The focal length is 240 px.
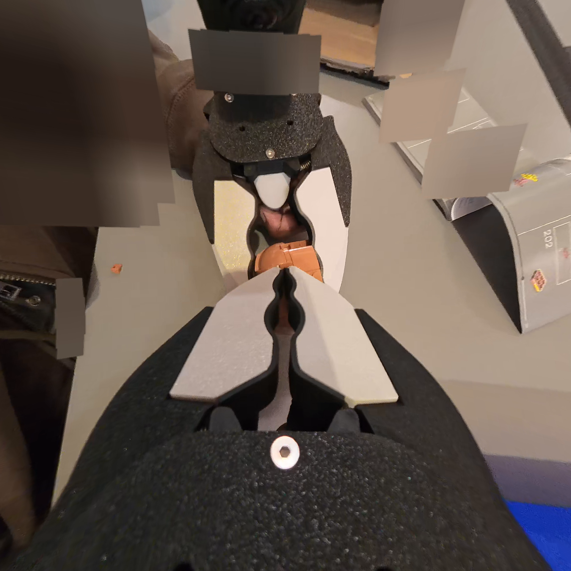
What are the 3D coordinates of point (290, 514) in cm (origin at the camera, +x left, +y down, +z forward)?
(-0.1, 4.0, 4.2)

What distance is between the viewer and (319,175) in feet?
0.510

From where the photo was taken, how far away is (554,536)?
0.466ft

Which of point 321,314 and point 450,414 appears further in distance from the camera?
point 321,314

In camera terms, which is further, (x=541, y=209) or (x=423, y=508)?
(x=541, y=209)

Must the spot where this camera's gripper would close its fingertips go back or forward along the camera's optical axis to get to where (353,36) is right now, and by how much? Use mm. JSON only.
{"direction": "forward", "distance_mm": 196}

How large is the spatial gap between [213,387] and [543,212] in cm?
30.0

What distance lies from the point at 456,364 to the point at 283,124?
24.6 cm

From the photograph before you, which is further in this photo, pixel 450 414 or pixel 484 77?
pixel 484 77

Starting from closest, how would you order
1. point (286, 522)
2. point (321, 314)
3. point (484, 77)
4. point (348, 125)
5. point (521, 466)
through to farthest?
point (286, 522) → point (321, 314) → point (521, 466) → point (348, 125) → point (484, 77)

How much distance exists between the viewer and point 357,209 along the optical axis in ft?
0.877

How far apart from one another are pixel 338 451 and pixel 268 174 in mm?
166

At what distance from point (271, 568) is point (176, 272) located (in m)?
0.244

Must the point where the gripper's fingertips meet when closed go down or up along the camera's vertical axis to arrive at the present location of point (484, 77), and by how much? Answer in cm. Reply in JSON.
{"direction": "up", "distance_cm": 27.0}

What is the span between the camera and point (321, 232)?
15.6cm

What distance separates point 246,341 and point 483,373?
24.7cm

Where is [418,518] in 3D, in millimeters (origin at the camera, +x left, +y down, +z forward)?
(-23, 41, 42)

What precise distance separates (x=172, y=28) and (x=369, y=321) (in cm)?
50.6

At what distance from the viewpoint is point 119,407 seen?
0.199 feet

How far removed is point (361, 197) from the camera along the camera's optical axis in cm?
27.1

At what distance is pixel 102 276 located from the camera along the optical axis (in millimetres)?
246

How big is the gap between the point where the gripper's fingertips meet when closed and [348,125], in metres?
0.260

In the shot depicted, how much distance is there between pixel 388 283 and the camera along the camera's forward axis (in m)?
0.244

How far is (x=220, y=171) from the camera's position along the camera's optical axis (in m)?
0.153

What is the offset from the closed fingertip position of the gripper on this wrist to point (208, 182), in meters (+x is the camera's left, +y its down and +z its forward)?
(0.048, -0.057, 0.008)

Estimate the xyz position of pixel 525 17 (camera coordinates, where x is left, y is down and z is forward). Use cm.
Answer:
(-35.5, -39.7, 35.4)

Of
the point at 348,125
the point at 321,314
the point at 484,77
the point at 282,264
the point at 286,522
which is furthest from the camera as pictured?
the point at 484,77
